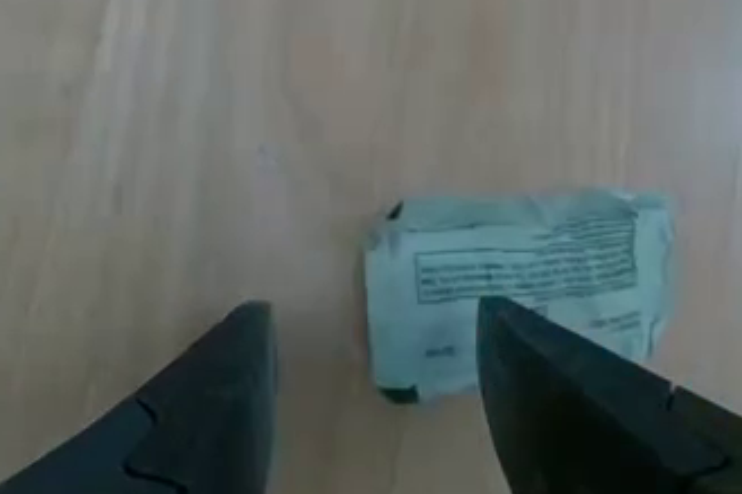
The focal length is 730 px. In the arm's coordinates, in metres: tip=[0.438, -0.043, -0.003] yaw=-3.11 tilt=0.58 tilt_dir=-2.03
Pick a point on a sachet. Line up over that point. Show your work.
Sachet: pixel (522, 287)
Spot straight below the gripper: (368, 322)
Gap right in the picture ~ 0.023 m
Gap up in the picture ~ 0.005 m
Picture right, in the arm's axes = (cos(yaw), sin(yaw)) = (cos(-3.11), sin(-3.11)) = (-1.000, -0.032)
Picture up, in the arm's axes = (-sin(yaw), cos(yaw)) = (0.032, -1.000)
Move = gap right * picture right + gap up * picture up = 0.023 * (-1.000, -0.032) + 0.005 * (0.032, -1.000) = (-0.023, -0.006) m
New position = tip + move = (0.438, -0.043) + (-0.023, -0.006) = (0.415, -0.049) m
Distance to move = sqrt((-0.023)**2 + (-0.006)**2) = 0.024 m
Lined up before moving (within 0.02 m)? 0.024 >= 0.02, so no
